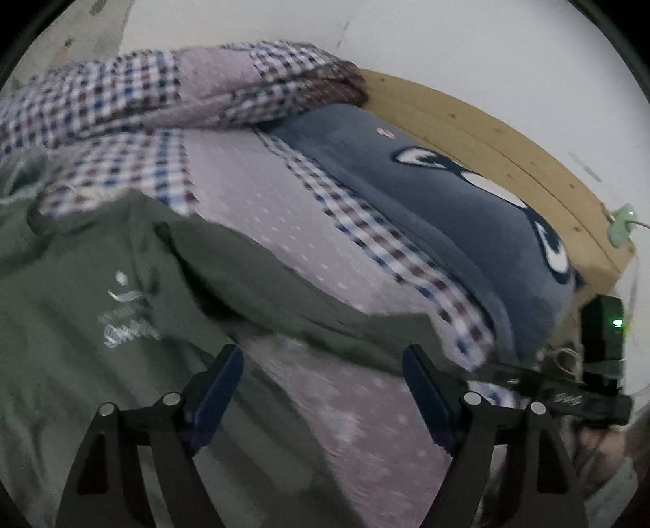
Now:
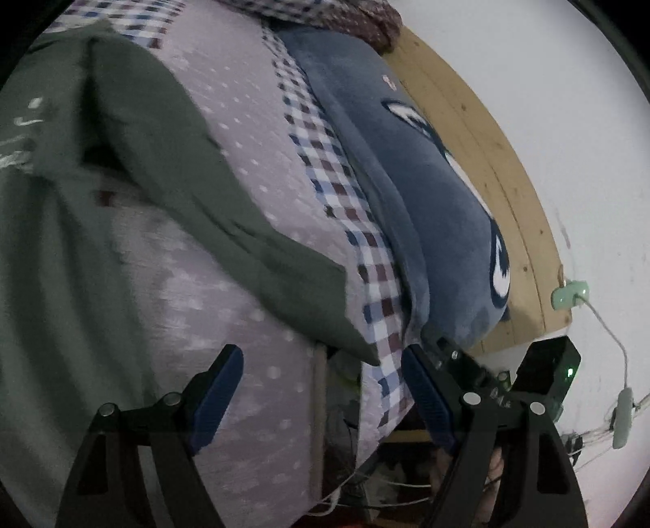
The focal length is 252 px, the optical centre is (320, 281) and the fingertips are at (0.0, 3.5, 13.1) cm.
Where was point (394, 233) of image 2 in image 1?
[456, 269]
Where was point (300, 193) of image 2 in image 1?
[370, 275]
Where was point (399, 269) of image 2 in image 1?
[474, 297]
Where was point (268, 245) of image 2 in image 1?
[366, 331]
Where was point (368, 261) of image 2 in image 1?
[446, 304]
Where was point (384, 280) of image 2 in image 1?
[465, 313]
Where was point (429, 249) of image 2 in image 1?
[487, 268]
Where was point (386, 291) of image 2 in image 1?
[470, 320]
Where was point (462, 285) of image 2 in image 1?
[524, 283]
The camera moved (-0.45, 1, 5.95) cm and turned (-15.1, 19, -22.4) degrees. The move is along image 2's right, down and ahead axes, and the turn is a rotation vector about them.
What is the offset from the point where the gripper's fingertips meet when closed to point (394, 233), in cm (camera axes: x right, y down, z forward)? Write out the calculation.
In image 1: (456, 269)
Lens distortion: too large to triangulate
Estimated depth ~ 34.8 cm
Right of the camera ~ 10.6 cm
Down from the camera ~ -6.9 cm
From the fingertips = (right, down, depth) - fingertips = (10.6, -6.9, 34.8) - (0.0, 3.5, 13.1) = (10.6, -10.4, 21.7) cm
Between the fingers? no
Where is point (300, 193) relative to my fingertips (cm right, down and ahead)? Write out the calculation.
In image 1: (370, 275)
Lens distortion: too large to triangulate
Estimated depth ~ 29.9 cm
Right of the camera ~ -2.5 cm
Down from the camera ~ -10.9 cm
From the fingertips = (right, down, depth) - fingertips = (-2.5, -10.9, 29.9) - (0.0, 3.5, 13.1) = (-2.5, -14.4, 16.8) cm
Between the fingers? no
